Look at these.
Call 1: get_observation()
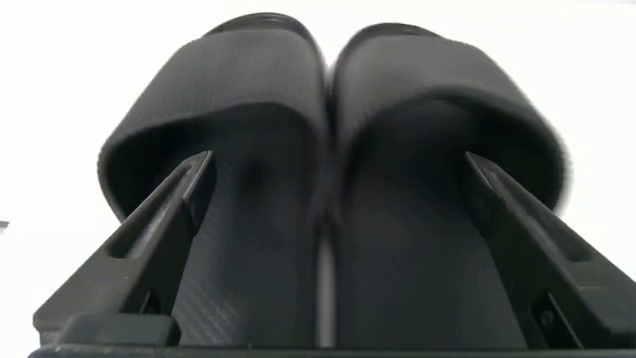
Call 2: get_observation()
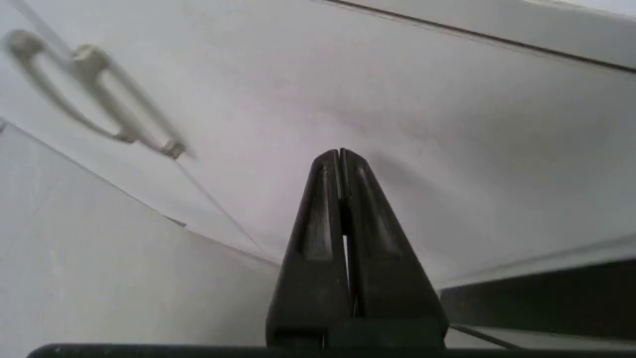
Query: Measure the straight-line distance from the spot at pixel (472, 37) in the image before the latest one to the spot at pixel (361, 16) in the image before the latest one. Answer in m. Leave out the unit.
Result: 0.077
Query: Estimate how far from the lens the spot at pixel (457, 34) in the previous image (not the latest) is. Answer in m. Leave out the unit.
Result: 0.220
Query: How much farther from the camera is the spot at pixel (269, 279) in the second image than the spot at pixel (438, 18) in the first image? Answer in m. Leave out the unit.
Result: 0.679
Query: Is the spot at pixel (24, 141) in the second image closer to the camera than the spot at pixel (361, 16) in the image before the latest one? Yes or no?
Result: no
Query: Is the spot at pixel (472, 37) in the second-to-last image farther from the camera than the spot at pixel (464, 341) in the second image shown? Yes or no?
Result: no
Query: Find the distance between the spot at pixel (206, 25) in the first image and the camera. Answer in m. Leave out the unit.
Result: 0.233
